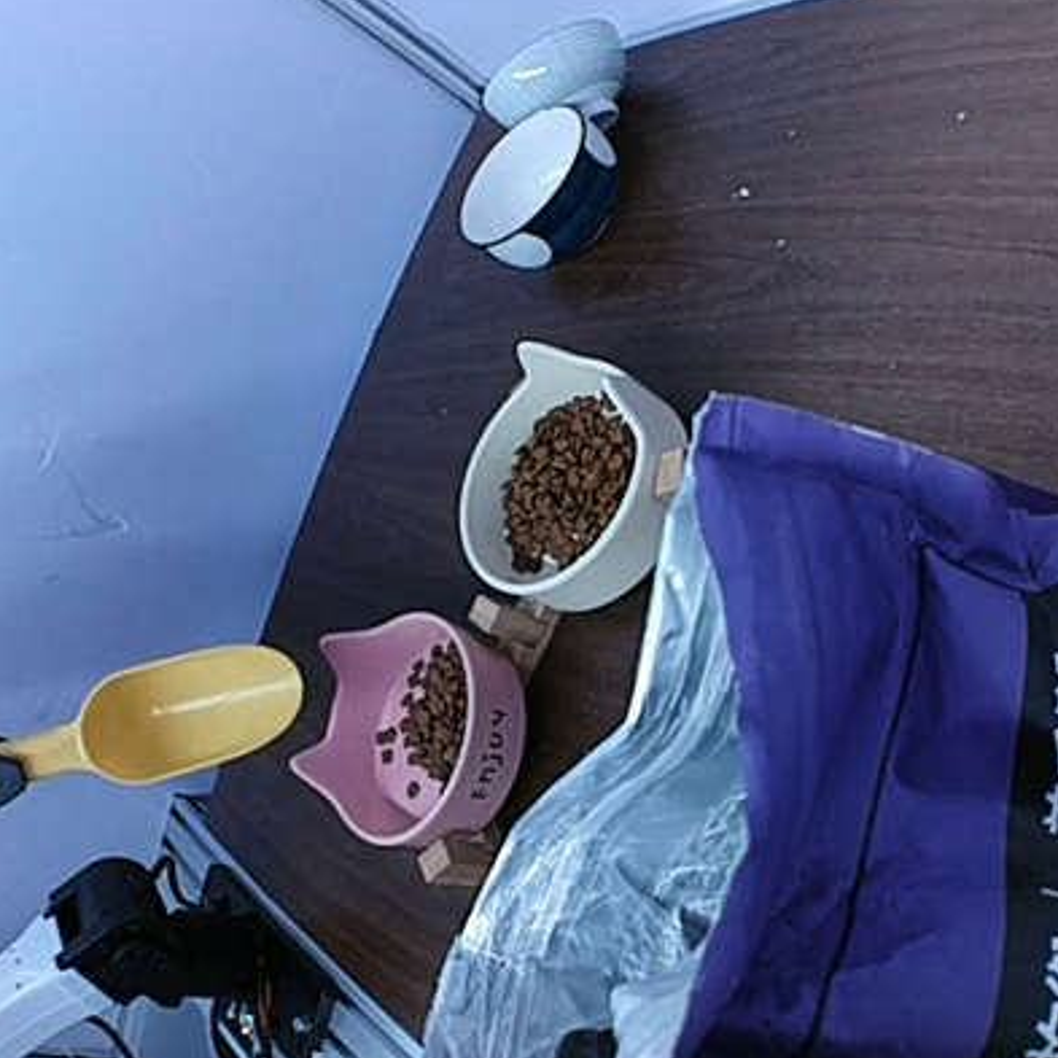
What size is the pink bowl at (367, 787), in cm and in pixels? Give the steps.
True span: about 12.7 cm
Edges: (385, 843), (440, 618)
Span in the image = sqrt((440 - 385)^2 + (843 - 618)^2) = 232 px
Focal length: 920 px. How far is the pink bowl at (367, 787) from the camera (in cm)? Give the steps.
Depth = focal length * true span / span in the image = 920 * 12.7 / 232 = 50.4 cm
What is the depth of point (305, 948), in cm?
55.9
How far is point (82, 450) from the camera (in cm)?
64.0
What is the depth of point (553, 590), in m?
0.438
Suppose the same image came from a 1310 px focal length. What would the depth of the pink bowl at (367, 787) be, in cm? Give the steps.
Depth = focal length * true span / span in the image = 1310 * 12.7 / 232 = 71.7 cm
